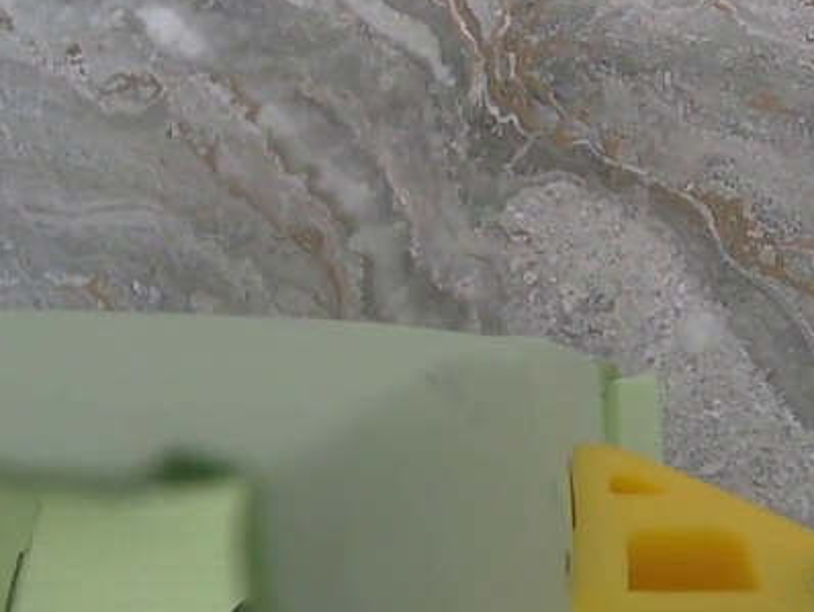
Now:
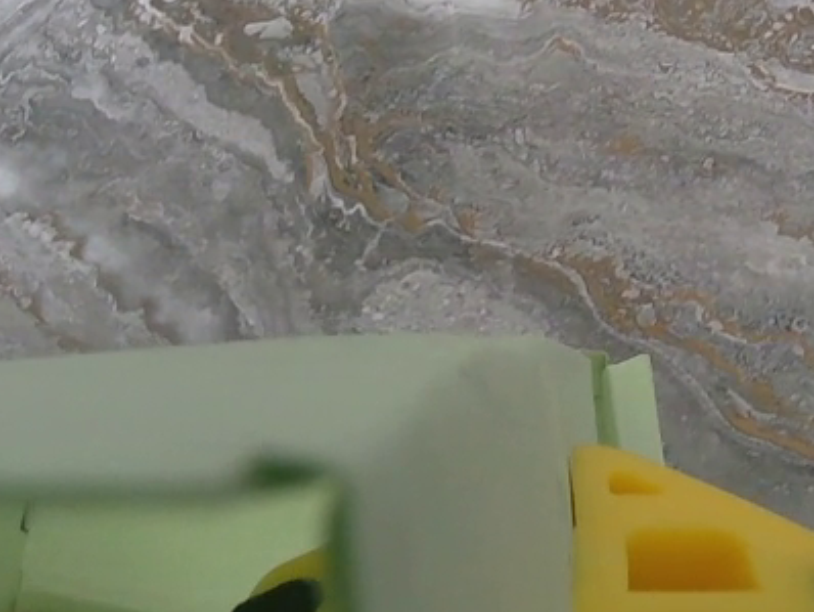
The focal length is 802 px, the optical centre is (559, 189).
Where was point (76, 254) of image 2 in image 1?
[251, 117]
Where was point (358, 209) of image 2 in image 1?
[512, 119]
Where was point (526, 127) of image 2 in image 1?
[675, 72]
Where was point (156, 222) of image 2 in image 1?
[325, 100]
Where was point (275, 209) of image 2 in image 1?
[434, 107]
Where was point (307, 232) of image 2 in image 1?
[463, 131]
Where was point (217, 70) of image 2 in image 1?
out of view
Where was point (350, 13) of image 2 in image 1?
out of view
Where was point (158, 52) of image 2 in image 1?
out of view
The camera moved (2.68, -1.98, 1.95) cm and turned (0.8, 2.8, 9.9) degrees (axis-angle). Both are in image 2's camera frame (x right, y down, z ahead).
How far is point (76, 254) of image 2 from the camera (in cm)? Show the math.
Same point in image 1: (251, 117)
Lens distortion: small
With the camera's turn undone = (251, 117) rotated by (-0.8, -2.8, -9.9) degrees = (198, 185)
Parallax in x = 198 - 76 = 122 px
Pixels from centre = 198 - 559 = -361 px
Depth = (focal length * move right - pixels from centre * move ahead) / parallax = (802 * 2.68 - (-361) * 1.95) / 122 = (2149.36 - (-703.95)) / 122 = 2853.31 / 122 = 23.4 cm
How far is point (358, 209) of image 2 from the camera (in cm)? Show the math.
Same point in image 1: (512, 119)
Lens distortion: small
With the camera's turn undone = (512, 119) rotated by (-0.8, -2.8, -9.9) degrees = (462, 142)
Parallax in x = 462 - 358 = 104 px
Pixels from centre = 462 - 559 = -97 px
Depth = (focal length * move right - pixels from centre * move ahead) / parallax = (802 * 2.68 - (-97) * 1.95) / 104 = (2149.36 - (-189.15)) / 104 = 2338.51 / 104 = 22.5 cm
